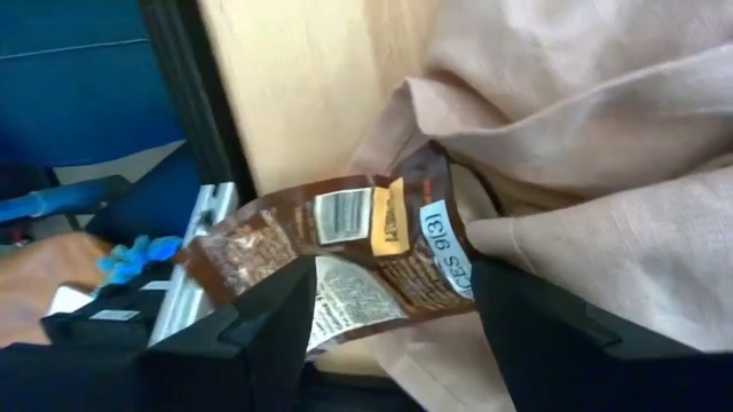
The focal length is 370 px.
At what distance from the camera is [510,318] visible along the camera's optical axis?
8.8cm

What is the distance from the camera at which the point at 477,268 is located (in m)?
0.11

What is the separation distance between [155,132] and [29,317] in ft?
1.31

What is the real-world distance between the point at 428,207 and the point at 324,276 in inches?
2.05

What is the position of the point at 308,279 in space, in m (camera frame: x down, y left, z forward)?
(0.018, 0.014, 0.090)

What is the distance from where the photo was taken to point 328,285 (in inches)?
5.84

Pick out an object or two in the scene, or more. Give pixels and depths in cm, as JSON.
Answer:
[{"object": "brown packet", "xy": [344, 258], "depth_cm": 14.3}]

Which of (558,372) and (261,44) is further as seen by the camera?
(261,44)

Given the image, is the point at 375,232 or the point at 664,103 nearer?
the point at 664,103

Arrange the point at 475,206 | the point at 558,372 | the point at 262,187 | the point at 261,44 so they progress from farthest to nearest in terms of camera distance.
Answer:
the point at 262,187, the point at 261,44, the point at 475,206, the point at 558,372

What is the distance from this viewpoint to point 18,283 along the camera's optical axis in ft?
1.77

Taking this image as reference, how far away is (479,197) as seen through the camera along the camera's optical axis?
129mm

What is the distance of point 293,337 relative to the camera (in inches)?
3.14

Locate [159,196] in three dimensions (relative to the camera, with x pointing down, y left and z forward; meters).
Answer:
(-0.016, 0.285, 0.509)

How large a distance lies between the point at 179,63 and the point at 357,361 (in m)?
0.16

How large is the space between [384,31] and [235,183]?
0.10 metres

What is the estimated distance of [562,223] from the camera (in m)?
0.10

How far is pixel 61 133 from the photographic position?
0.37 meters
